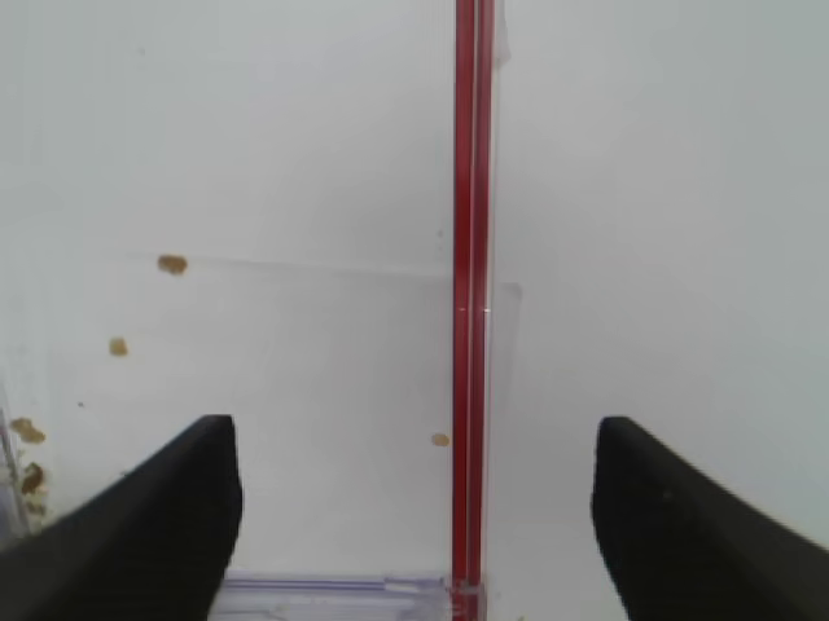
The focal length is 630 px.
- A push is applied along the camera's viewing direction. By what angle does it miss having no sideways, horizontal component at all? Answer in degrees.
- 19 degrees
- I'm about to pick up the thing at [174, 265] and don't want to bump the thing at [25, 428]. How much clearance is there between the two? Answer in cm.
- 7.5 centimetres
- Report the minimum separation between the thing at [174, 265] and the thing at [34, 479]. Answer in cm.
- 8.9 centimetres
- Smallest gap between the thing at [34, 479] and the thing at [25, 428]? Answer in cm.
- 0.9 centimetres
